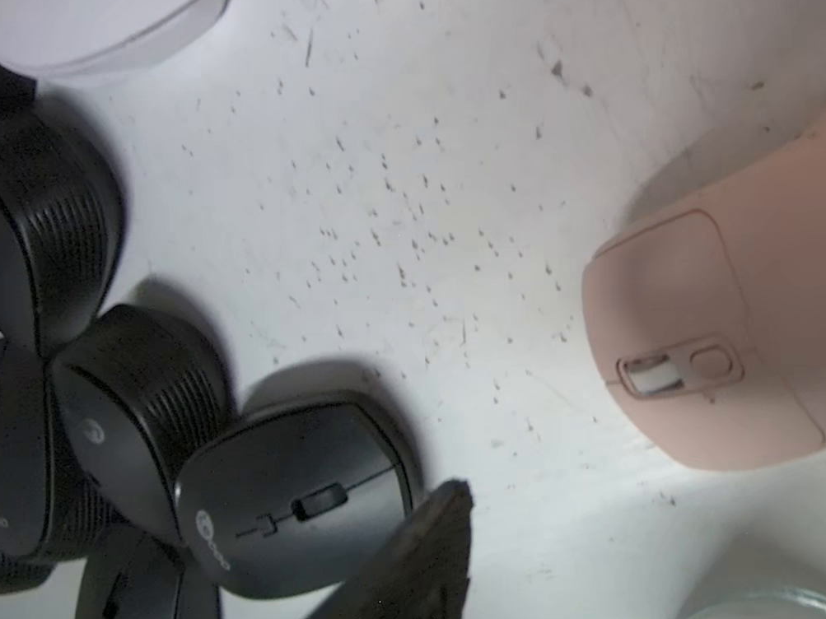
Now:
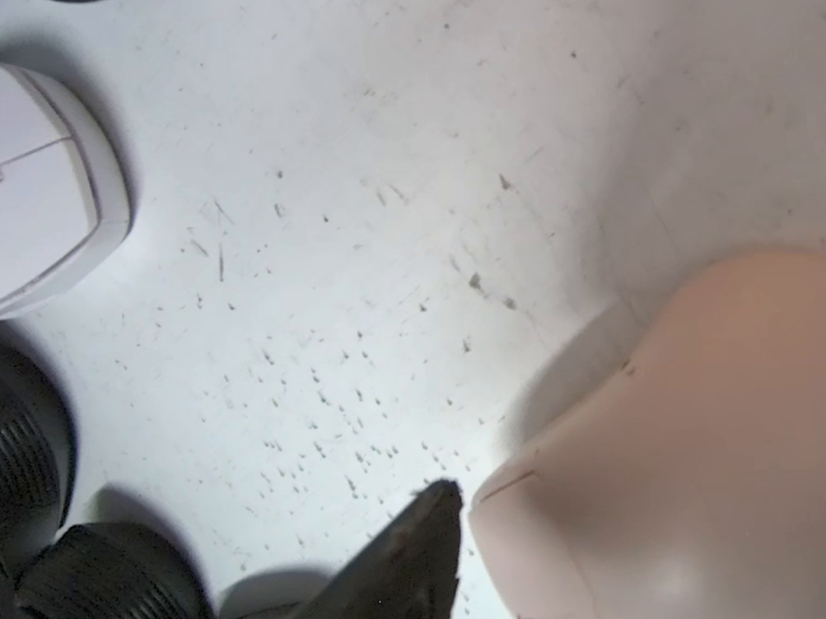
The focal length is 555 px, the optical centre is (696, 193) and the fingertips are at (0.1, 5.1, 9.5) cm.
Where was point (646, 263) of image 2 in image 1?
[722, 54]
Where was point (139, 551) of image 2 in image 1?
[180, 333]
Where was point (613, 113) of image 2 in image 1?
out of view
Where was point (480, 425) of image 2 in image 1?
[539, 211]
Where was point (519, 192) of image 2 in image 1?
out of view
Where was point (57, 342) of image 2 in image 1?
[124, 127]
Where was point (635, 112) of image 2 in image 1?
out of view
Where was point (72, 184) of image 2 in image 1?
out of view
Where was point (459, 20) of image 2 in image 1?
out of view
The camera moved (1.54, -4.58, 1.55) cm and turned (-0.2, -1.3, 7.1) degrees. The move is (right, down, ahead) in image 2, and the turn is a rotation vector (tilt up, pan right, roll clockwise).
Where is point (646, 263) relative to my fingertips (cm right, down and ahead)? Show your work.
Match in image 1: (722, 54)
Lens distortion: small
Without the rotation = (722, 54) rotated by (0.2, 1.3, -7.1) degrees = (717, 49)
Shift in y = 49 − 263 = -214 px
Pixels from centre = 49 − 193 = -144 px
Depth = (focal length × move down − pixels from centre × move ahead) / shift = (555 × (-4.58) − (-144) × 1.55) / (-214) = (-2541.9 − (-223.2)) / (-214) = -2318.7 / (-214) = 10.8 cm
Right of the camera = (x − centre x) × depth / focal length = (646 − 696) × 10.8 / 555 = -1.0 cm
Down from the camera = (y − centre y) × depth / focal length = (263 − 193) × 10.8 / 555 = 1.4 cm
Offset = (right, down, depth) − fingertips = (-1.0, 1.4, 10.8) − (0.1, 5.1, 9.5) = (-1.1, -3.7, 1.3) cm
Would closing now pinch that exact spot? no
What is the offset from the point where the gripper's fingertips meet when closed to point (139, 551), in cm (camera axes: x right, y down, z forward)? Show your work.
Match in image 1: (180, 333)
Lens distortion: small, but non-square pixels can throw off triangulation
Depth by eye ≈ 19.3 cm
Right of the camera ≈ -19.4 cm
Down from the camera ≈ 11.6 cm
Offset = (right, down, depth) − fingertips = (-19.4, 11.6, 19.3) − (0.1, 5.1, 9.5) = (-19.5, 6.5, 9.8) cm
Would closing now pinch that exact spot? no
